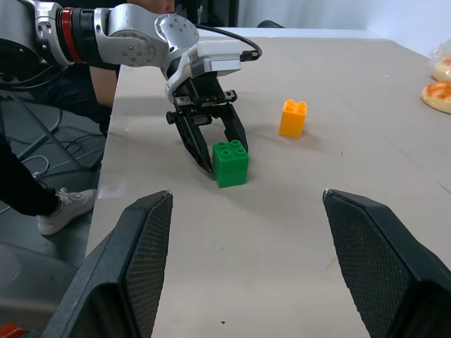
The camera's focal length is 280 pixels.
The actual length of the orange-yellow cube is close to 4.7 centimetres.
To fit around the orange-yellow cube, the fingers should spread 3.1 centimetres.
